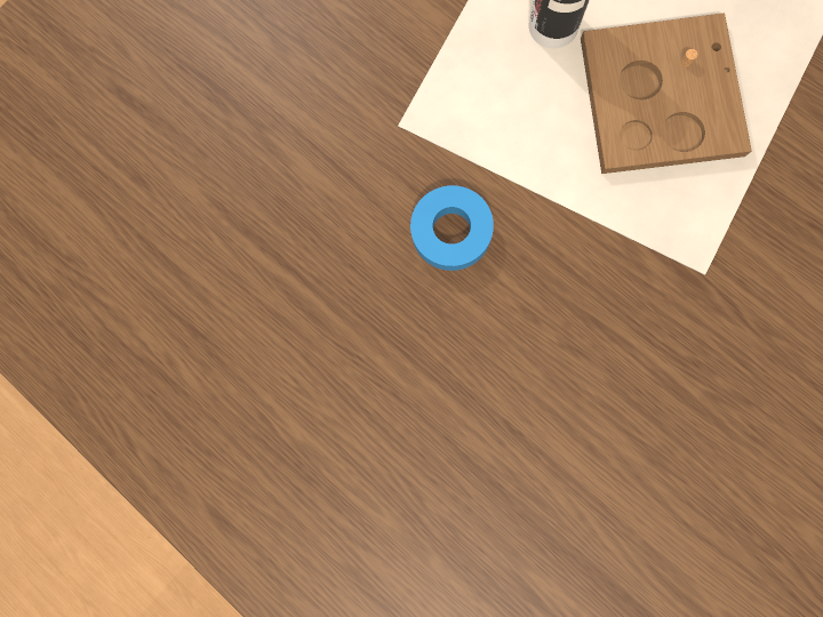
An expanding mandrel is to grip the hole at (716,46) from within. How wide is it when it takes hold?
About 0.008 metres.
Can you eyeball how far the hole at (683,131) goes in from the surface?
About 0.006 metres.
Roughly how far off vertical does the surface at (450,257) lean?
About 90 degrees.
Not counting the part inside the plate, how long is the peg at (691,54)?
About 0.012 metres.
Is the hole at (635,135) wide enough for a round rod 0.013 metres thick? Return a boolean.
True
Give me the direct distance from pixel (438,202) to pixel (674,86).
About 0.226 metres.
